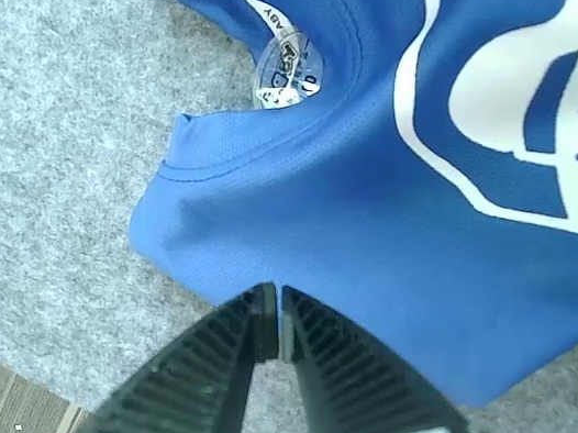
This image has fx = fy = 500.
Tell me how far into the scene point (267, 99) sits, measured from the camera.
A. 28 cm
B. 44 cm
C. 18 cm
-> C
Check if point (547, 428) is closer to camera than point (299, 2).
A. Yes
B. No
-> B
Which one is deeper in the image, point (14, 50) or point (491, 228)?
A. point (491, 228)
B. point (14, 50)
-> B
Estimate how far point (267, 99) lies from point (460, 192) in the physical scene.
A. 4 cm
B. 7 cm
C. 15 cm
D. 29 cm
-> B
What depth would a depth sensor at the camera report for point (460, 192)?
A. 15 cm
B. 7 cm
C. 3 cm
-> A
